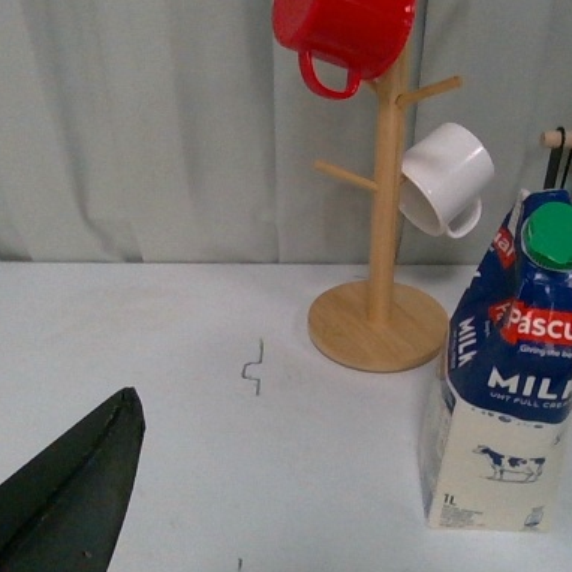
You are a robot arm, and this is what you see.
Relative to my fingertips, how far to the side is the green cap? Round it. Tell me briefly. Best guess: 10 cm right.
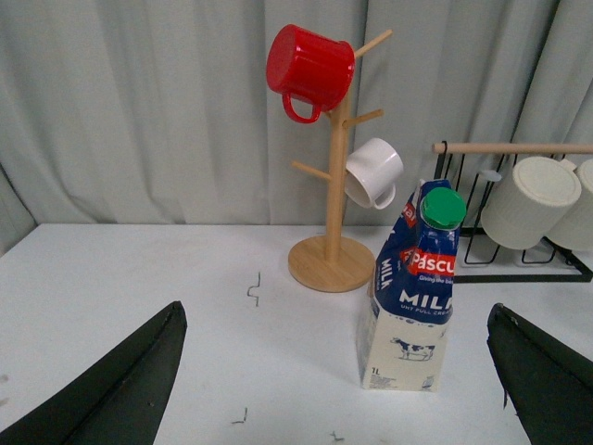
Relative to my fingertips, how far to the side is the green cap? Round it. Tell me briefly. Best guess: 10 cm right.
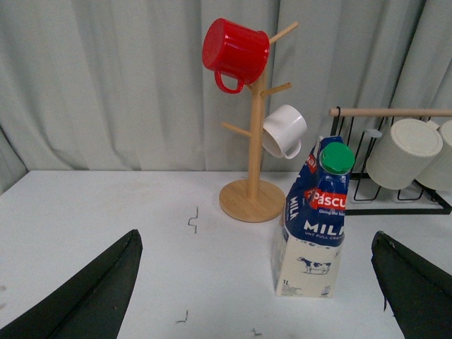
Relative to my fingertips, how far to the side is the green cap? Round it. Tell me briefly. Best guess: 10 cm right.
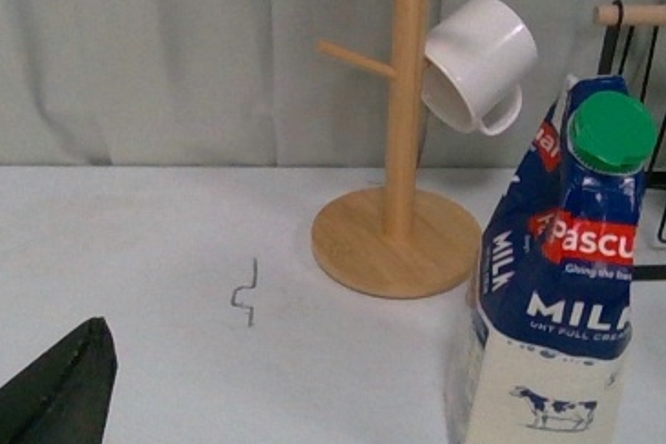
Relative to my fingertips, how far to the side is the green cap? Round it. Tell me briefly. Best guess: 10 cm right.
